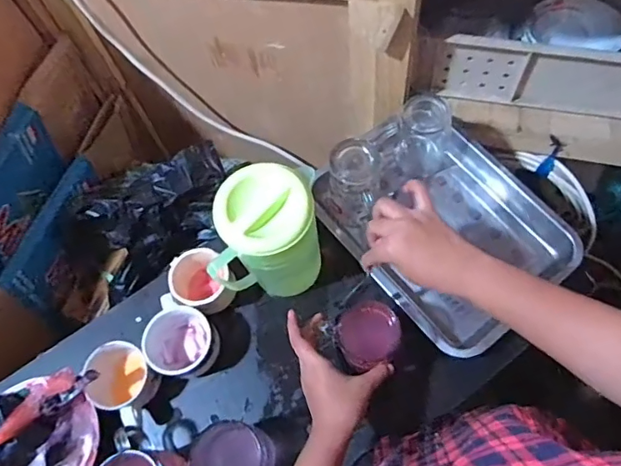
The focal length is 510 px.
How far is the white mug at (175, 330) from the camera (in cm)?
67.9
